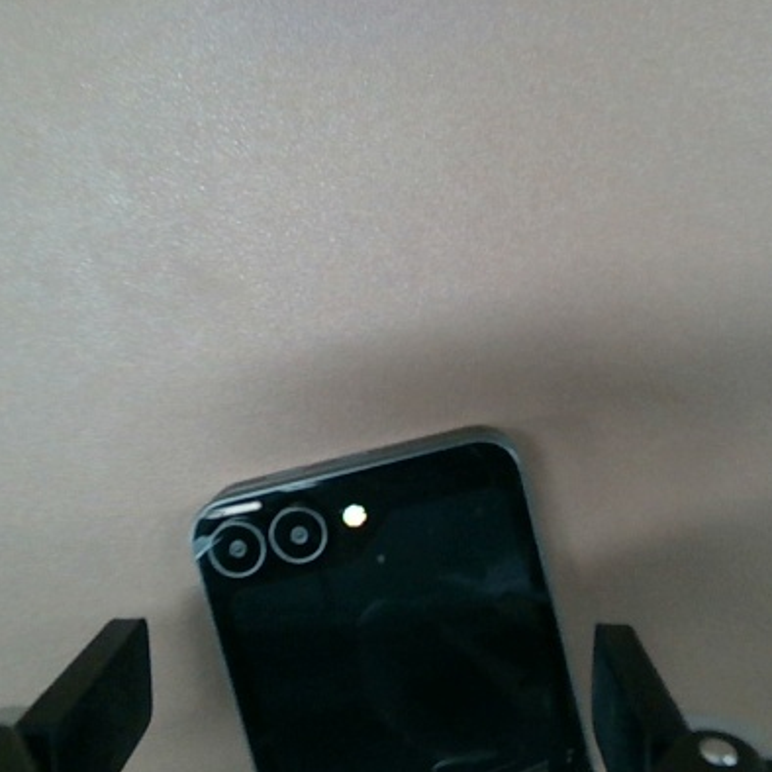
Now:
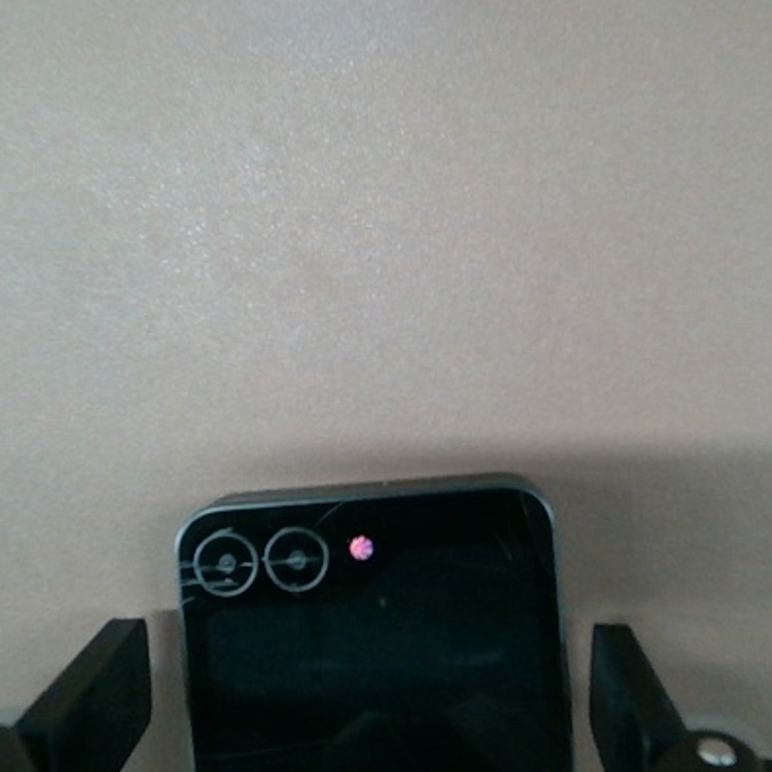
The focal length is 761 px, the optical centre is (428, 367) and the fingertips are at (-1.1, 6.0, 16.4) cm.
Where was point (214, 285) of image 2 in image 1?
[113, 311]
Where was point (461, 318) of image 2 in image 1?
[344, 283]
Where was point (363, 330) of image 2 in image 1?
[257, 318]
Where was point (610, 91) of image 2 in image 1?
[424, 40]
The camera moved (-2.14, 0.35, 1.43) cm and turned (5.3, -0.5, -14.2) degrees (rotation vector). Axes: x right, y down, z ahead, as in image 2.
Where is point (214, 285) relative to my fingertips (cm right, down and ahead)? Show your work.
Same point in image 1: (113, 311)
Lens distortion: small
With the camera's turn undone = (113, 311) rotated by (-5.3, 0.5, 14.2) degrees = (137, 307)
Disparity in x = 137 - 214 = -77 px
Pixels from centre = 137 - 428 = -291 px
Depth = (focal length * move right - pixels from centre * move ahead) / disparity = (761 * (-2.14) - (-291) * 1.43) / (-77) = (-1628.54 - (-416.13)) / (-77) = -1212.41 / (-77) = 15.7 cm
Right of the camera = (x - centre x) * depth / focal length = (214 - 428) * 15.7 / 761 = -4.4 cm
Down from the camera = (y - centre y) * depth / focal length = (285 - 367) * 15.7 / 761 = -1.7 cm
From the fingertips = (right, down, depth) - fingertips = (-4.4, -1.7, 15.7) - (-1.1, 6.0, 16.4) = (-3.3, -7.7, -0.7) cm
Between the fingers? no
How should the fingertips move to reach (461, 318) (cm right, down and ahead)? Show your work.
Same point in image 1: (344, 283)
Lens distortion: small
With the camera's turn undone = (344, 283) rotated by (-5.3, 0.5, 14.2) degrees = (366, 336)
Disparity in x = 366 - 461 = -95 px
Pixels from centre = 366 - 428 = -62 px
Depth = (focal length * move right - pixels from centre * move ahead) / disparity = (761 * (-2.14) - (-62) * 1.43) / (-95) = (-1628.54 - (-88.66)) / (-95) = -1539.88 / (-95) = 16.2 cm
Right of the camera = (x - centre x) * depth / focal length = (461 - 428) * 16.2 / 761 = 0.7 cm
Down from the camera = (y - centre y) * depth / focal length = (318 - 367) * 16.2 / 761 = -1.0 cm
From the fingertips = (right, down, depth) - fingertips = (0.7, -1.0, 16.2) - (-1.1, 6.0, 16.4) = (1.8, -7.0, -0.2) cm
Between the fingers? no
